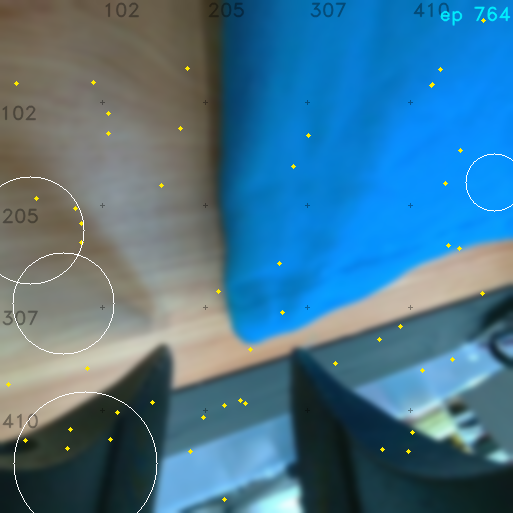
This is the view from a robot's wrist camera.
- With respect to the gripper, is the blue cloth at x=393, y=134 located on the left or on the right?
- Right.
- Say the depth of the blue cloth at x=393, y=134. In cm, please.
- 10 centimeters.
